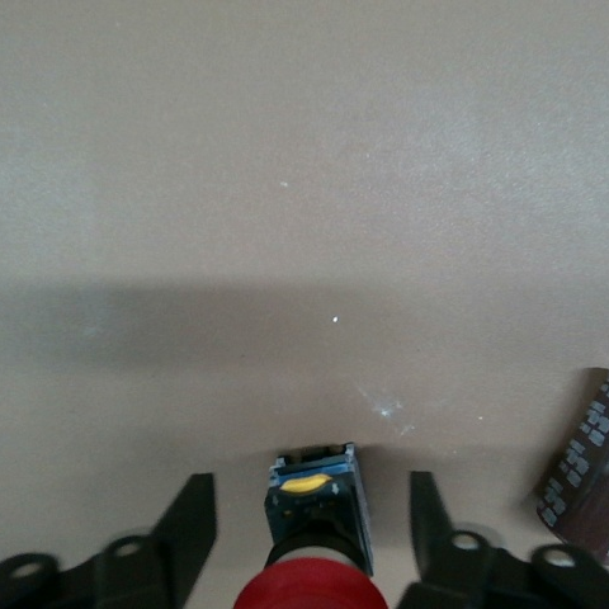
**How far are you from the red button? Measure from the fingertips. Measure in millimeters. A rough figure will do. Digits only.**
57

